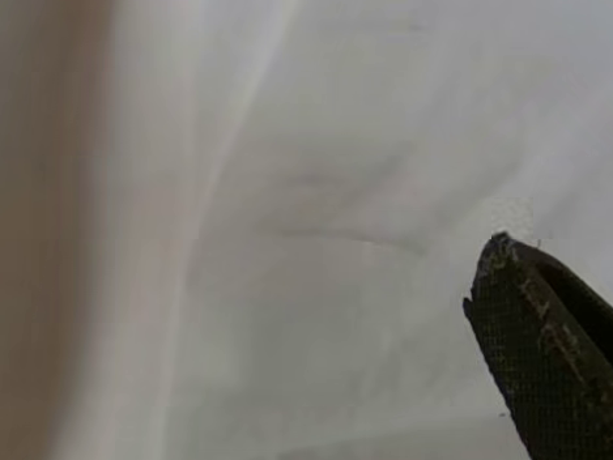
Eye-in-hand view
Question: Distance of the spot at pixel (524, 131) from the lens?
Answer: about 167mm

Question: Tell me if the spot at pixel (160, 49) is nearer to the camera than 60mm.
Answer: no

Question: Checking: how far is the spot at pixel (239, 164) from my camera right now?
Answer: about 152mm

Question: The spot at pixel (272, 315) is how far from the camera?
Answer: about 166mm

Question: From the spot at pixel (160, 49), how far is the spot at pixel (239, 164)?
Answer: about 26mm

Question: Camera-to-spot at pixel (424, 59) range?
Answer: about 160mm

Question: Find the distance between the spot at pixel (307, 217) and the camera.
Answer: about 160mm

